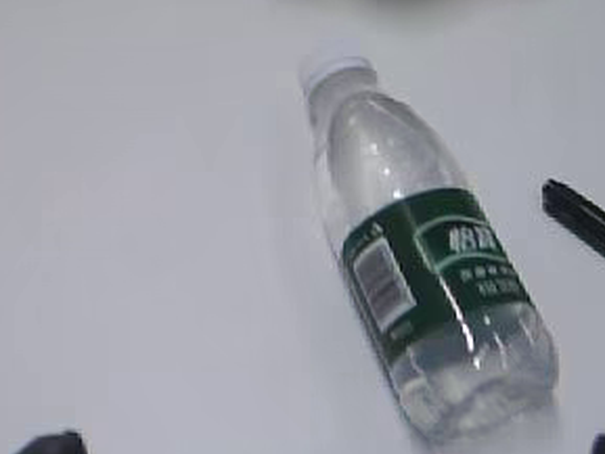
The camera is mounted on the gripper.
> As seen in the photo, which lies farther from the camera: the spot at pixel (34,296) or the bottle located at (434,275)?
Between the spot at pixel (34,296) and the bottle located at (434,275), the more distant from the lens is the spot at pixel (34,296).
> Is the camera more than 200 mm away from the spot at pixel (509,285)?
yes
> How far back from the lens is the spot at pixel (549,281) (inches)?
The spot at pixel (549,281) sits 16.1 in from the camera.
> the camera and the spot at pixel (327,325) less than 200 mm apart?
no
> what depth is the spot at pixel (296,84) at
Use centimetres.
The distance from the camera to the spot at pixel (296,84) is 46.9 cm.
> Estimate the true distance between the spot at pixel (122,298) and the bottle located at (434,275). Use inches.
The distance separating the spot at pixel (122,298) and the bottle located at (434,275) is roughly 5.3 in.
